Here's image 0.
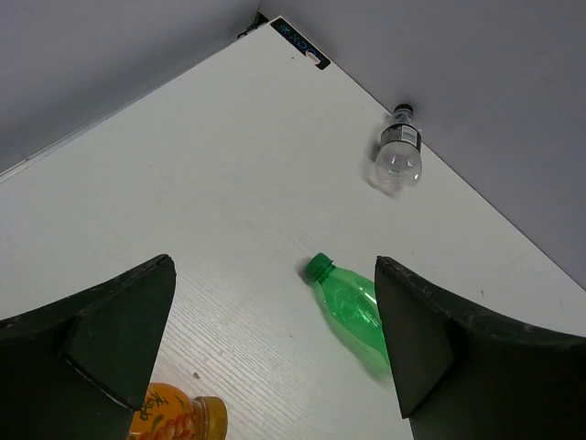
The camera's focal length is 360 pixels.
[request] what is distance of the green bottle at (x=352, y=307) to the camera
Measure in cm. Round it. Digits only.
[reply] 38
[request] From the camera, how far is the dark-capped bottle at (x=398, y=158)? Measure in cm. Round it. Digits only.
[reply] 48
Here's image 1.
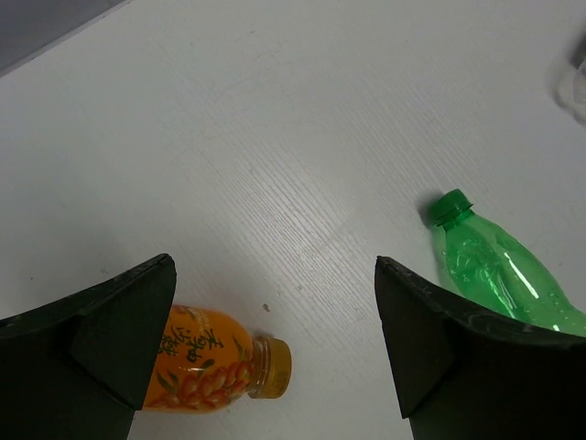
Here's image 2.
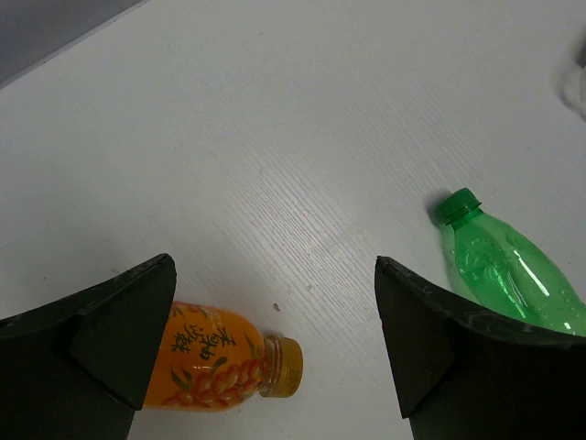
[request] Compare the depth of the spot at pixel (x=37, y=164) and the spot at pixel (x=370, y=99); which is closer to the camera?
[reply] spot at pixel (x=37, y=164)
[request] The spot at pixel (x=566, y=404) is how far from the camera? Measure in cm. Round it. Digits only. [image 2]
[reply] 5
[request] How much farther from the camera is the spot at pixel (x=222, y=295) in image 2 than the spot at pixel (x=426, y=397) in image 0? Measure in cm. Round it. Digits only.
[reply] 17
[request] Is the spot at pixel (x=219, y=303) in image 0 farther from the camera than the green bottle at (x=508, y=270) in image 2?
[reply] yes
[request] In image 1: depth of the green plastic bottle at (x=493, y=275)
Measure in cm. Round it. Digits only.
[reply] 27
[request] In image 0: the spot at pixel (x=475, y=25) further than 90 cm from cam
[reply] no
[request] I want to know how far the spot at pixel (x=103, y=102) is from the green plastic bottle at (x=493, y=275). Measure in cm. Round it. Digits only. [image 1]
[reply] 32
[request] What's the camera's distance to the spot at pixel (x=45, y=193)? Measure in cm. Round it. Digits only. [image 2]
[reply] 26
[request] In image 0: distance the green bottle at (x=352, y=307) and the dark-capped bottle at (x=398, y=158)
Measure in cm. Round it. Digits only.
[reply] 22
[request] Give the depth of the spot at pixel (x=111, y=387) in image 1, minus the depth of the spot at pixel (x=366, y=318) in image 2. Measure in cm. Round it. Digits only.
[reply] -19
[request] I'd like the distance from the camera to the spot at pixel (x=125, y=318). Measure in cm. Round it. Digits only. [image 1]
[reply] 11
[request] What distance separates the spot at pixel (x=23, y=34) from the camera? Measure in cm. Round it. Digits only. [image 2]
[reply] 27
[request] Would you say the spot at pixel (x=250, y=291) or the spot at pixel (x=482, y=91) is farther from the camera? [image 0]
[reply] spot at pixel (x=482, y=91)
